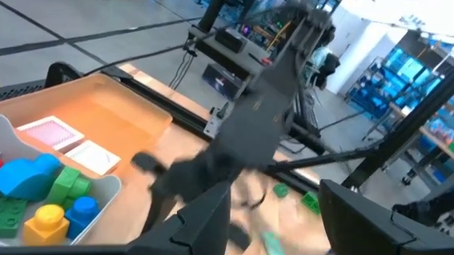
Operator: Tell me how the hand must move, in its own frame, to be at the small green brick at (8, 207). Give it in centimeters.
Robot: 29.9 left; 12.2 down; 16.5 forward
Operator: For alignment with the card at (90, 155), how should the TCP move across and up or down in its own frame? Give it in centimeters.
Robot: 27.9 left; 11.1 down
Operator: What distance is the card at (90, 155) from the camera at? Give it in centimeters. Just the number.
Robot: 43.2
